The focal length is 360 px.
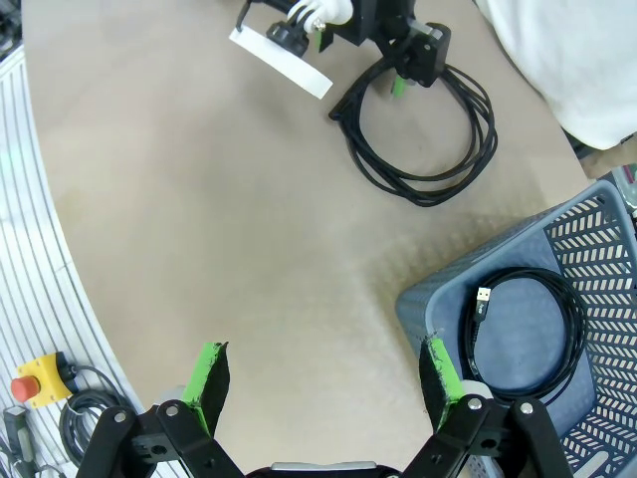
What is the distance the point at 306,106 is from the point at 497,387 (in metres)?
0.370

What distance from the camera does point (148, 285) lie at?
0.340 meters

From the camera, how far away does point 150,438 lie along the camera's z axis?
0.082 m

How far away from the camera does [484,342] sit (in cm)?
34.8

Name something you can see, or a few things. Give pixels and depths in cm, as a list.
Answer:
- red stop button (32,381): 38.9 cm

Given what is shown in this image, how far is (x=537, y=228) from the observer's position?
235mm

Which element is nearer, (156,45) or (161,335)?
(161,335)

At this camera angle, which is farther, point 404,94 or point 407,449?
point 404,94

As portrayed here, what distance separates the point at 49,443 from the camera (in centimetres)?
44.3

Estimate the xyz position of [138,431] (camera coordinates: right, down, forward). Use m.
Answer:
(-0.050, 0.051, 0.082)

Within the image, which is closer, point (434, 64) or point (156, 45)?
point (434, 64)

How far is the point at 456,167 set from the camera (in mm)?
350

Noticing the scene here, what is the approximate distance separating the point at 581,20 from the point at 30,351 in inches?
36.49

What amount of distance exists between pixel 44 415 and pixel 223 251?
49.2 centimetres

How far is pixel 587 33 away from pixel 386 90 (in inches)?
10.32

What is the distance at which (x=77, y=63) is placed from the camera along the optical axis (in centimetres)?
35.5

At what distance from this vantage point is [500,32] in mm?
370

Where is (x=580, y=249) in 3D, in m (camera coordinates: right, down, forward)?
(0.276, 0.003, 0.311)
